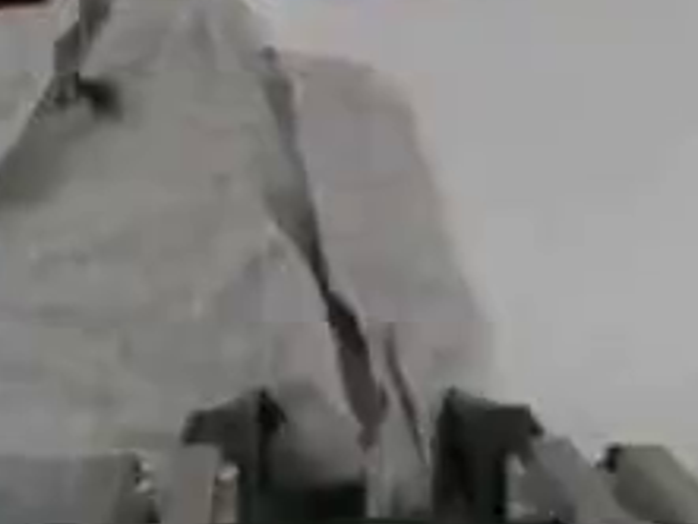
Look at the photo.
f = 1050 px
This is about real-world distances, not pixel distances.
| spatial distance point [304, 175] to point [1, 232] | 8.7 cm |
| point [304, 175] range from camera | 30.7 cm |
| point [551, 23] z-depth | 39.8 cm |
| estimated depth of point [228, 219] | 28.4 cm |
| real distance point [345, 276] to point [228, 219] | 3.8 cm |
